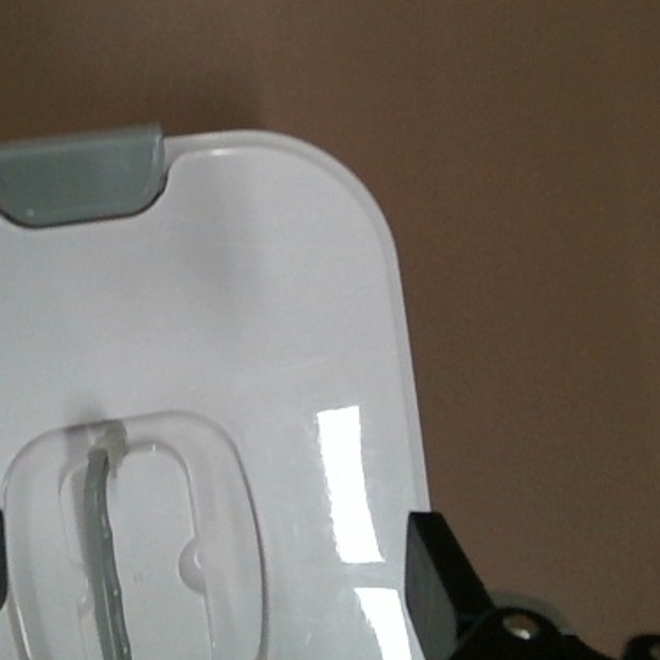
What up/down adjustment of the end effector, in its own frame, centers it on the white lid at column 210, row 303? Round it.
up by 5 centimeters
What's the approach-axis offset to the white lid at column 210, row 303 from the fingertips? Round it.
10 centimeters
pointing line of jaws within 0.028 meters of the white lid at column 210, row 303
nope
